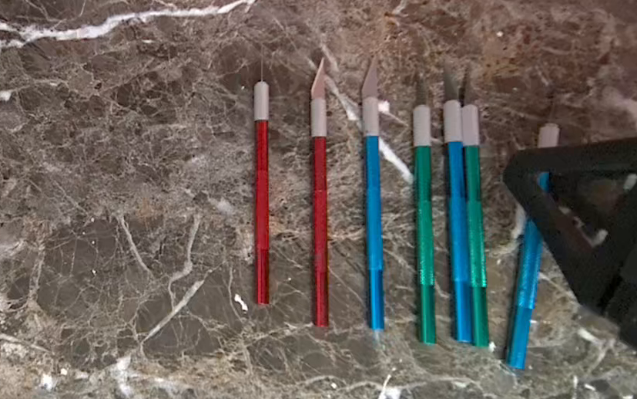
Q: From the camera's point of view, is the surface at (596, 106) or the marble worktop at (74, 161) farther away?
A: the surface at (596, 106)
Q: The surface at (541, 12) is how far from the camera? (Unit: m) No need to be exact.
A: 0.33 metres
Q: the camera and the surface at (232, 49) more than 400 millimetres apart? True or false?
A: false
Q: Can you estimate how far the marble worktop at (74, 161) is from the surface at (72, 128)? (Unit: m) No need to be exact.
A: 0.02 metres
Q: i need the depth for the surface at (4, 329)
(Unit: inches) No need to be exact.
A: 10 inches
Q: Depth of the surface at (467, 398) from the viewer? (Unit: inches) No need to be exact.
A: 11 inches
